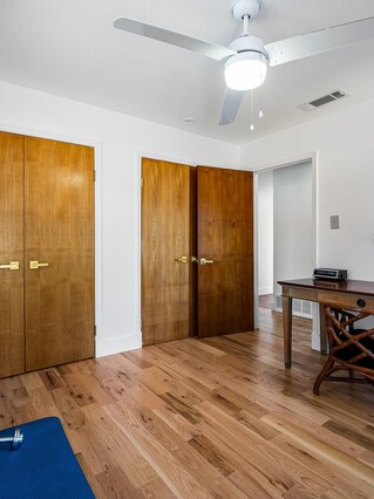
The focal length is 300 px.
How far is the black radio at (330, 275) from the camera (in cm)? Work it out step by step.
Endpoints: (313, 273), (347, 275)
Physical span ≈ 33.6 cm
Apparent span = √((347 - 313)² + (275 - 273)²) = 34 px
Distance from the camera = focal length × physical span / apparent span = 300 × 33.6 / 34 = 296.5 cm
